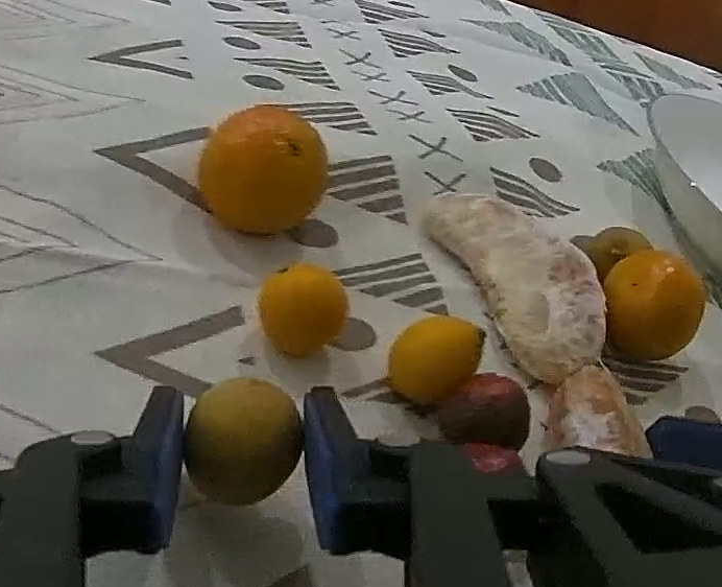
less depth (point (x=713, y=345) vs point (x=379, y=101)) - point (x=713, y=345)
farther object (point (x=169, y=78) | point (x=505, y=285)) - point (x=169, y=78)
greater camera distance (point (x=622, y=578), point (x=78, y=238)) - point (x=78, y=238)
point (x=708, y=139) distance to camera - 41.7 cm
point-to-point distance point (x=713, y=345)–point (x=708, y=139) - 17.2 cm
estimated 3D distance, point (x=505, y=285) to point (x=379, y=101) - 12.7 cm
